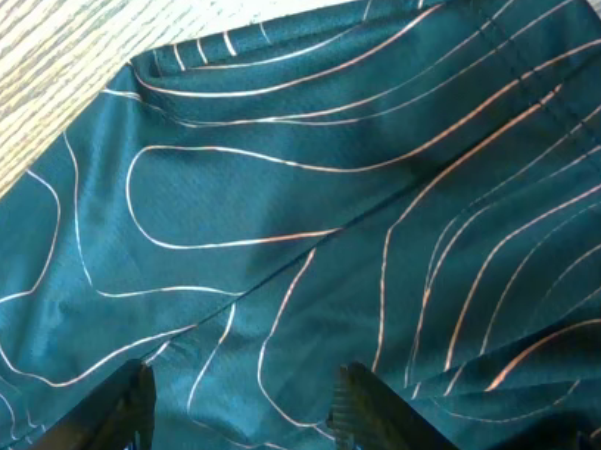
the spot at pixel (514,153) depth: 0.128 meters
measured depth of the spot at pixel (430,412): 0.156 meters
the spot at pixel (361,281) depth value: 0.148 meters
